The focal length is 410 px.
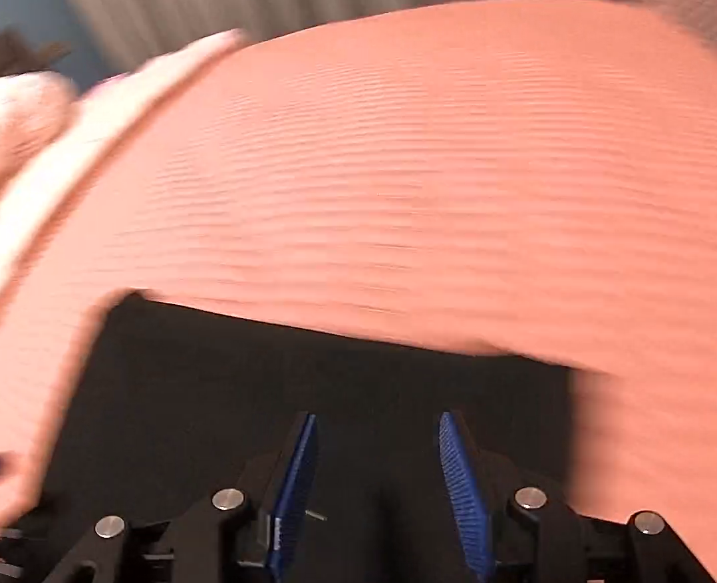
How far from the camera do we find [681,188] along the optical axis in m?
0.197

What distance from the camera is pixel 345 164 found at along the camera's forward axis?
0.305 m

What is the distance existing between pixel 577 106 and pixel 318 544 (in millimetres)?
360

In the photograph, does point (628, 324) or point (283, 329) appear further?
point (283, 329)

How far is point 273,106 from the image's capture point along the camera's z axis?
0.457 meters

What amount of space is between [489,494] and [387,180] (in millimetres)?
234

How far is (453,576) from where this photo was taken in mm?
114

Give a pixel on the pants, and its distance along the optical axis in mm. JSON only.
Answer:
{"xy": [246, 387], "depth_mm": 191}

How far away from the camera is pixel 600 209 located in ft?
0.669

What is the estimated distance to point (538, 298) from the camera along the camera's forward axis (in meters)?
0.179

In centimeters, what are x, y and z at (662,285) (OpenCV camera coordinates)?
(14.9, -0.6, 16.0)

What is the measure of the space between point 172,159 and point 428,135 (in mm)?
322

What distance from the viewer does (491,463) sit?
86 millimetres

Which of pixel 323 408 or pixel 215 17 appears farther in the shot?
pixel 215 17

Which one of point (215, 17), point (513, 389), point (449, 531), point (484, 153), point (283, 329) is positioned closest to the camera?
point (449, 531)

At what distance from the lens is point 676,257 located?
0.167m

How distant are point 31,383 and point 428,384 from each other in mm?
320

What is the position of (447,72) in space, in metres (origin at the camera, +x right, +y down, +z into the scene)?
(0.092, -0.237, 0.389)
